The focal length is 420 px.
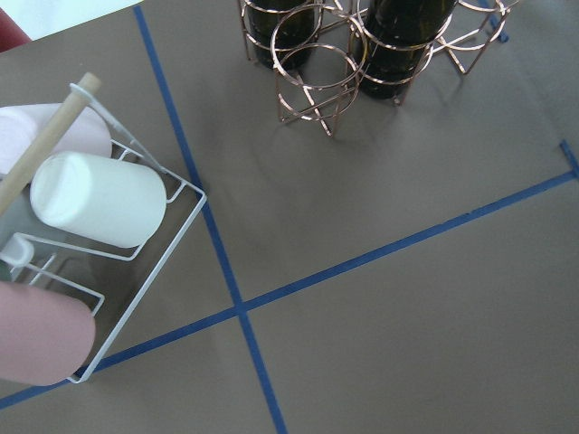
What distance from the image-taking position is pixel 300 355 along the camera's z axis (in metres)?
0.429

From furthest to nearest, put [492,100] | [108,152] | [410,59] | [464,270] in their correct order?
[492,100]
[464,270]
[410,59]
[108,152]

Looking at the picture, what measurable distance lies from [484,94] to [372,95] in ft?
0.426

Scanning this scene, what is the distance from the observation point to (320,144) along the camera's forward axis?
0.477 metres

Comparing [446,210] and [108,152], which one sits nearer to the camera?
[108,152]

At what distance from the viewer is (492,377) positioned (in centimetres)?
42.0

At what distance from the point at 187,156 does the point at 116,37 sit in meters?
0.183

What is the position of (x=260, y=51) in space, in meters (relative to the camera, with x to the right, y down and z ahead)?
(-0.034, -0.193, 0.481)

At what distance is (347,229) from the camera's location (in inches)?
17.96

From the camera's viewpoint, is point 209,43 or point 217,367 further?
point 209,43

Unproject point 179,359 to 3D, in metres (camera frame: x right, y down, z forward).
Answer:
(-0.113, 0.143, 0.431)

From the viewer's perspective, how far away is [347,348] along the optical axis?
16.91 inches

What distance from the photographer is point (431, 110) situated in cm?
48.2

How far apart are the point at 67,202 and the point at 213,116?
0.764 ft

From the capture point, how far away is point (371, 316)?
436 mm

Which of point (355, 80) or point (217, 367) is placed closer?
point (217, 367)

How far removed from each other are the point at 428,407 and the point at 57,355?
343 millimetres

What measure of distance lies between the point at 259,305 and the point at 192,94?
0.256m

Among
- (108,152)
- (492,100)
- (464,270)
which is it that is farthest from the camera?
(492,100)

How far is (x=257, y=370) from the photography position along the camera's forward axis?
1.400ft

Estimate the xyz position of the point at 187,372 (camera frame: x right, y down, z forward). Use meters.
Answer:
(-0.104, 0.156, 0.428)

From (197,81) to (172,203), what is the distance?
0.493 ft

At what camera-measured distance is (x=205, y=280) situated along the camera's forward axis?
44.8 centimetres
